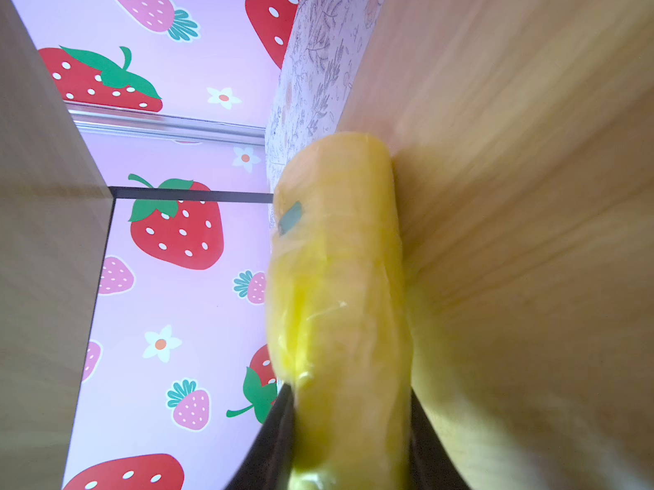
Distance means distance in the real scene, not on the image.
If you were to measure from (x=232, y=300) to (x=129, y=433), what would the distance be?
266 mm

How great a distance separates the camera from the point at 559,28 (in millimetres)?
64

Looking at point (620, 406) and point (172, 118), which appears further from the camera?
point (172, 118)

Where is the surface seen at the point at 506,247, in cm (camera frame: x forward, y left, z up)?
(8.2, -5.5, -0.1)

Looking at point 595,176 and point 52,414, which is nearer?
point 595,176

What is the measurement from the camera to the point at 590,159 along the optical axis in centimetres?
6.0

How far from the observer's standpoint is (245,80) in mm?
504

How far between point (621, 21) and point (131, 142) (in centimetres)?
72.5

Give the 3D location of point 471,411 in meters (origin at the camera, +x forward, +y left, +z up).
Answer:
(0.100, -0.054, -0.057)

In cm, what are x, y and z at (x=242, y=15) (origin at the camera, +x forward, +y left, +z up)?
(38.9, 11.6, 29.8)

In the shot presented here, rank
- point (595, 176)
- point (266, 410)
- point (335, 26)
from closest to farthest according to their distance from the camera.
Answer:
point (595, 176), point (335, 26), point (266, 410)

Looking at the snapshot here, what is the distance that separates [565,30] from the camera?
2.47 inches

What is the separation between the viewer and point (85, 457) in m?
0.504

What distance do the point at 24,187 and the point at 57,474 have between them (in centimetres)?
12.8

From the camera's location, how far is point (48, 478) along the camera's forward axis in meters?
0.138

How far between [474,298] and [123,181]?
677 mm

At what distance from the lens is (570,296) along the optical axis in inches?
2.66

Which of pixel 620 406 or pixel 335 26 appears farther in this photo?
pixel 335 26

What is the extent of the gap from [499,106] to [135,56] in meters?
0.566

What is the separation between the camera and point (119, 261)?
1.829 ft

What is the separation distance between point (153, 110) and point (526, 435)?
0.708 meters

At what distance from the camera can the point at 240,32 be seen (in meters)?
0.415

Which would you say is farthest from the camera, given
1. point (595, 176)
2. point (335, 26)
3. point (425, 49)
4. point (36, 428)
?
point (335, 26)
